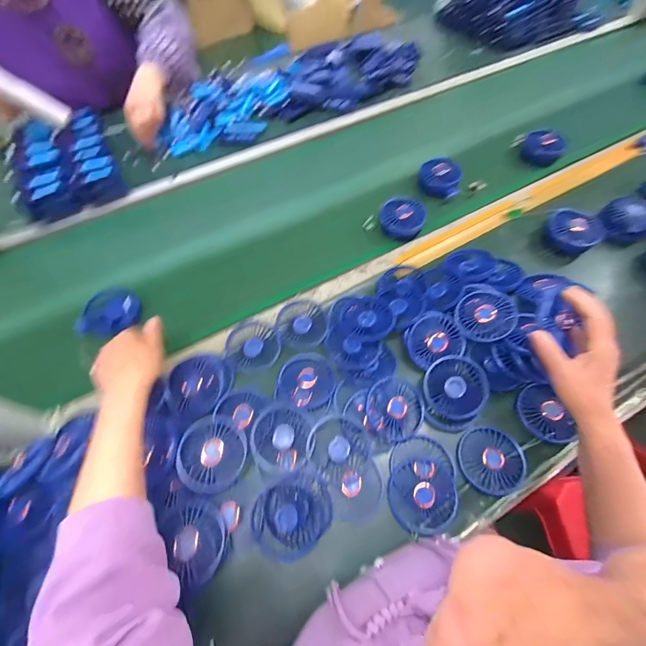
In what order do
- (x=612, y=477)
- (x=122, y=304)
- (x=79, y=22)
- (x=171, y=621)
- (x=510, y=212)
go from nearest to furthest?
1. (x=171, y=621)
2. (x=612, y=477)
3. (x=122, y=304)
4. (x=510, y=212)
5. (x=79, y=22)

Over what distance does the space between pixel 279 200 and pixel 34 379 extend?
532mm

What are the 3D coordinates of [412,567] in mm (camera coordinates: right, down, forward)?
(84, 230, 313)

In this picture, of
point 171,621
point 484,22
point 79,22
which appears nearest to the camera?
point 171,621

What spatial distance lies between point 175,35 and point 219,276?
1.836 ft

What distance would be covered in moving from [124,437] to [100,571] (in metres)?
0.138

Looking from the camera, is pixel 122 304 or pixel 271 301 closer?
pixel 122 304

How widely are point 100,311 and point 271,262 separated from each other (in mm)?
345

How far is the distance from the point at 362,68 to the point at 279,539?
1109 millimetres

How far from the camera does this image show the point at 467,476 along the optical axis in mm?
455

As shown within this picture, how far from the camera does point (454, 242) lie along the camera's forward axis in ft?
2.024

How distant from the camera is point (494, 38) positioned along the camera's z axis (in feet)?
3.111

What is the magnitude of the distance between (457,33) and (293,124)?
2.056 feet

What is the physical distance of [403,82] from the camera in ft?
3.044

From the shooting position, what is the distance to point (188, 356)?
0.520 meters

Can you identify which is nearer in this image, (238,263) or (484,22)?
(238,263)

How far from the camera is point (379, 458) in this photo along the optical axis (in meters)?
0.468

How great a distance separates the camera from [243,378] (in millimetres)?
518

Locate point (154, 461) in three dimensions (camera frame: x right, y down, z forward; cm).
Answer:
(-22.3, 18.3, 44.1)

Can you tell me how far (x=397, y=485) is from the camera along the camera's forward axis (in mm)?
453

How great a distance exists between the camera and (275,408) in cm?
48.9

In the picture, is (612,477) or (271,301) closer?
(612,477)

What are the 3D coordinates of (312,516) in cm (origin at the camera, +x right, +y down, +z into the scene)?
(-1.3, 24.8, 42.9)
